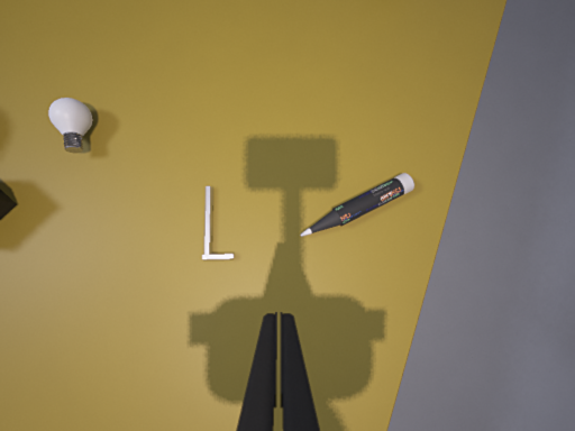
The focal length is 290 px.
How much distance separates the camera from the marker located at <364, 203> in mm? Format: JSON
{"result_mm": 262}
The bulb located at <71, 121> is less than 100 mm from camera, true? Format: JSON
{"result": false}
Between the hex key located at <208, 231> and the bulb located at <71, 121>, what's the distance in mm? Format: JSON
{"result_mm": 150}
Tell me the distance from the camera to the hex key located at <208, 231>. Answer in mm. Format: JSON
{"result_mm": 261}
Is pixel <486, 425> nearer than 530 mm to the camera or not? Format: JSON
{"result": false}
the depth at pixel <485, 162> in mm? Format: JSON
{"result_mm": 1339}
